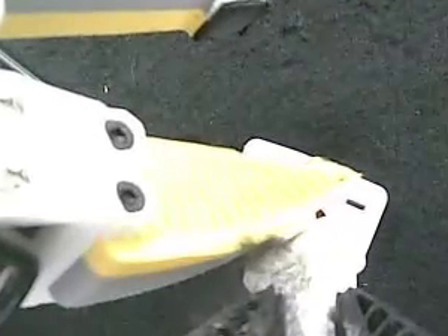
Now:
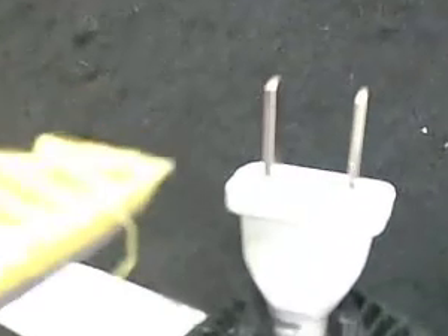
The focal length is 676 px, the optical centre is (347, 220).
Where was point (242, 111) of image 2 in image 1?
[401, 122]
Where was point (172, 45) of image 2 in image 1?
[358, 52]
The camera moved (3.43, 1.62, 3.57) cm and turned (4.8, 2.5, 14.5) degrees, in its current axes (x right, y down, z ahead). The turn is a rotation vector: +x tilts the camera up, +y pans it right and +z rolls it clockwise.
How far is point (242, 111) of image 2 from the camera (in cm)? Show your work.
In image 1: (401, 122)
Lens distortion: small
Without the rotation = (401, 122) rotated by (-4.8, -2.5, -14.5) degrees = (352, 172)
Disparity in x = 352 − 242 = 110 px
Pixels from centre = 352 − 347 = 5 px
Depth = (focal length × move right − pixels from centre × move ahead) ÷ disparity = (676 × 3.43 − 5 × 3.57) ÷ 110 = (2318.68 − 17.85) ÷ 110 = 2300.83 ÷ 110 = 20.9 cm
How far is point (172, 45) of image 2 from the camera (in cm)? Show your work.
In image 1: (358, 52)
Lens distortion: small
Without the rotation = (358, 52) rotated by (-4.8, -2.5, -14.5) degrees = (294, 116)
Disparity in x = 294 − 172 = 122 px
Pixels from centre = 294 − 347 = -53 px
Depth = (focal length × move right − pixels from centre × move ahead) ÷ disparity = (676 × 3.43 − (-53) × 3.57) ÷ 122 = (2318.68 − (-189.21)) ÷ 122 = 2507.89 ÷ 122 = 20.6 cm
